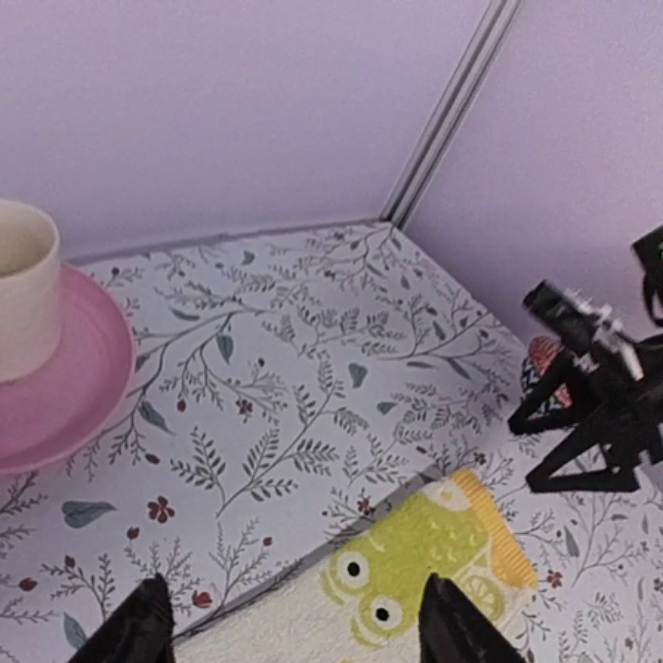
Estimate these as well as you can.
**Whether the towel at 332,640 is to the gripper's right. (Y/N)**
Y.

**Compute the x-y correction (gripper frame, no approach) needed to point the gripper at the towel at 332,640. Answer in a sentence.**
The sideways and vertical offset from the gripper's axis to the towel at 332,640 is 2 cm to the right and 18 cm down.

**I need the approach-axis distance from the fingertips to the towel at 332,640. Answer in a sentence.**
The approach-axis offset between the TCP and the towel at 332,640 is 10 cm.

